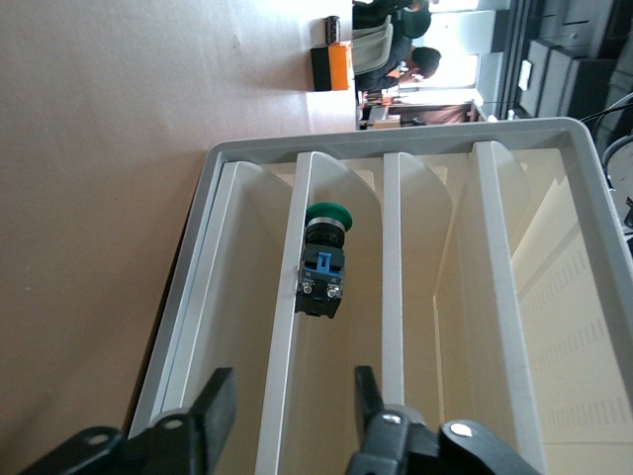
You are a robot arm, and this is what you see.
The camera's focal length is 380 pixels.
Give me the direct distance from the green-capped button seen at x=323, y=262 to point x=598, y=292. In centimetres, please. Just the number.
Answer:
17.1
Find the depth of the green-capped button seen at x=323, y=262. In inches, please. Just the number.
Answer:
9.8
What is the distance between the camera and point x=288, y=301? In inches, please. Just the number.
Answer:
9.4
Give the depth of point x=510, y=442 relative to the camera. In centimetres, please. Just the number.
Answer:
19.3
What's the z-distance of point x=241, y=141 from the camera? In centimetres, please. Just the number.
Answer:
31.2
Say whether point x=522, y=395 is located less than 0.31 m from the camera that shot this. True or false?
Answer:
true
